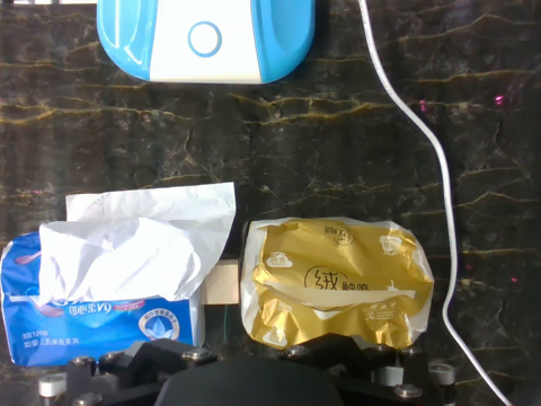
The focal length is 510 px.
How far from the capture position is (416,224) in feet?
1.42

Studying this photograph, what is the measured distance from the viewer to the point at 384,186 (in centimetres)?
43.2

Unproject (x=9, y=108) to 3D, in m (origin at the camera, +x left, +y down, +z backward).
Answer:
(0.216, -0.078, -0.418)

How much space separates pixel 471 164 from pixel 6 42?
40.2cm

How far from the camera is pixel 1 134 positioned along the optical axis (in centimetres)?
41.7

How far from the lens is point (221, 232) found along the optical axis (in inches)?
15.51

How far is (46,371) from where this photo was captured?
41.9 cm

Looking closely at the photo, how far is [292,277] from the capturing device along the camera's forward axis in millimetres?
370

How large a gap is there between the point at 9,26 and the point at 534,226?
0.47 m

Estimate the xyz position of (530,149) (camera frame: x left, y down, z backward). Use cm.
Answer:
(-21.9, -4.5, -43.8)

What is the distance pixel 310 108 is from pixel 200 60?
3.92 inches

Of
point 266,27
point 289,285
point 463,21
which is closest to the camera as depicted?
point 289,285

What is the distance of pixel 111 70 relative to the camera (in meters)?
0.42

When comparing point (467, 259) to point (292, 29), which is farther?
point (467, 259)

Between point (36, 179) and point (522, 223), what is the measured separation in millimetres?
408

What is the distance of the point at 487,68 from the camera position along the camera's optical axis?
0.44m

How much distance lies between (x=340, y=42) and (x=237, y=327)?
255 mm

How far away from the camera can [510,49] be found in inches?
17.19

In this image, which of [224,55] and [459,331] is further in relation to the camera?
[459,331]

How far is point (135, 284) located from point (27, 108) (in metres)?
0.18

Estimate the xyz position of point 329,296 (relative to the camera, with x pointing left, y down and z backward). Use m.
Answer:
(-0.043, 0.067, -0.371)

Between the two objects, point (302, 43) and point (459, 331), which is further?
point (459, 331)

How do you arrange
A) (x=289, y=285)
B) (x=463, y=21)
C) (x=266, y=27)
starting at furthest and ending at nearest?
(x=463, y=21), (x=266, y=27), (x=289, y=285)
